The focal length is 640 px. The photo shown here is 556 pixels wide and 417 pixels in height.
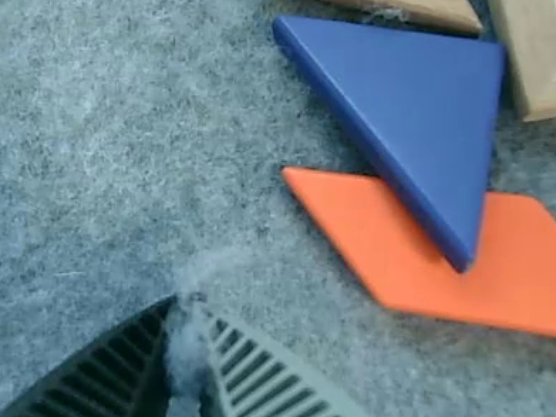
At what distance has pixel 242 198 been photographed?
0.141m

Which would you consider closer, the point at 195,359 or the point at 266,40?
the point at 195,359

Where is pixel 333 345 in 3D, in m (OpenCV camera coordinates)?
(0.011, 0.028, 0.135)

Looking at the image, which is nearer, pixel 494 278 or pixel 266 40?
pixel 494 278

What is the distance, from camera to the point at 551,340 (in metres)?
0.130

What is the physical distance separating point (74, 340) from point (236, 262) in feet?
0.137

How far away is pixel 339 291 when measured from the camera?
136 mm

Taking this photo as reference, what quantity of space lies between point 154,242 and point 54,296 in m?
0.027

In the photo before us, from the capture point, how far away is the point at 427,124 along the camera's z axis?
0.410 feet

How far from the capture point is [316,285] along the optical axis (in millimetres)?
137

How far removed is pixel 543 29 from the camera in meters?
0.130

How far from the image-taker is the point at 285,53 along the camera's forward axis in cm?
14.4

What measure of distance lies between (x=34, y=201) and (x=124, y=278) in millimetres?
30

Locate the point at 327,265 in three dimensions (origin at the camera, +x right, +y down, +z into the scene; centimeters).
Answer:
(1.0, 1.2, 13.7)

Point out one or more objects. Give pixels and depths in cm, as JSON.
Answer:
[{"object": "blue triangle", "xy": [408, 104], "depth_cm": 12.7}, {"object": "orange parallelogram", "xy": [526, 281], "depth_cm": 12.3}, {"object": "tray", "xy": [548, 24], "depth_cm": 13.0}]

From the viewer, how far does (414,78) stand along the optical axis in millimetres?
129
